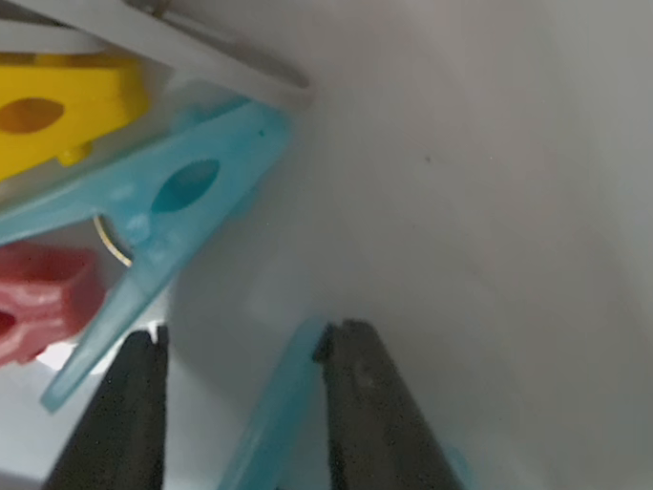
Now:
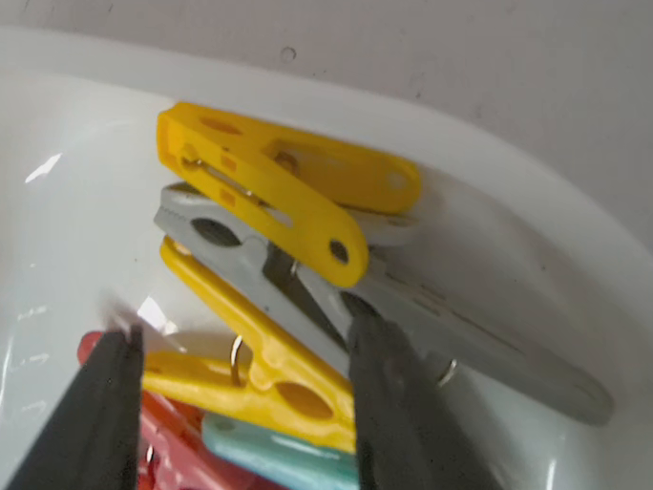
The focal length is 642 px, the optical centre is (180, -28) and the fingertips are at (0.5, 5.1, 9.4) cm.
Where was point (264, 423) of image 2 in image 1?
out of view
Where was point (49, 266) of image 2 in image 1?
out of view
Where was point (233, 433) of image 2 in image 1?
out of view
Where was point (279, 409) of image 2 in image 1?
[4, 146]
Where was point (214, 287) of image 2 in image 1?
out of view
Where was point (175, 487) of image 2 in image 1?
out of view
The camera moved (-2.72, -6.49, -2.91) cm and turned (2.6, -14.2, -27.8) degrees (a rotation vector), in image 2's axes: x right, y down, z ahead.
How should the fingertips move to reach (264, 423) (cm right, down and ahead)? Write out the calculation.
Match in image 1: out of view, so can't triangulate
Estimated depth ≈ 13.2 cm
Right of the camera ≈ 1.7 cm
Down from the camera ≈ 8.7 cm
Offset = (right, down, depth) − fingertips = (1.7, 8.7, 13.2) − (0.5, 5.1, 9.4) = (1.2, 3.6, 3.8) cm
Between the fingers? no
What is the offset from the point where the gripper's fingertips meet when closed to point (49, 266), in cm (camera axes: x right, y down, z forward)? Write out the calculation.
Match in image 1: out of view, so can't triangulate
Estimated depth ≈ 16.2 cm
Right of the camera ≈ -3.3 cm
Down from the camera ≈ 6.9 cm
Offset = (right, down, depth) − fingertips = (-3.3, 6.9, 16.2) − (0.5, 5.1, 9.4) = (-3.8, 1.8, 6.8) cm
Between the fingers? no
